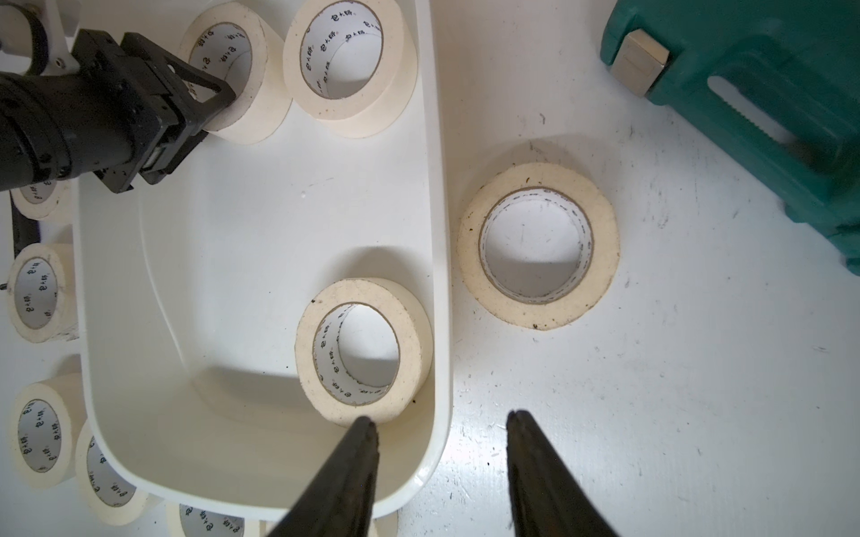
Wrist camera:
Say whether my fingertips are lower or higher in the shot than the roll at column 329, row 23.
lower
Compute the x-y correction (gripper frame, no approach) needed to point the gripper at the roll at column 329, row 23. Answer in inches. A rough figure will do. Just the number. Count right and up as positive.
-4, 6
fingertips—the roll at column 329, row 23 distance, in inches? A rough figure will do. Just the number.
13
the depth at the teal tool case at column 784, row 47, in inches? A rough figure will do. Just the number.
7
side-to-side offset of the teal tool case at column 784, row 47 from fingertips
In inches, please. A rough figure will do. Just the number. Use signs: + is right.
8
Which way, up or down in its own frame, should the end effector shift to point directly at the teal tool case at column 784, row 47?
up
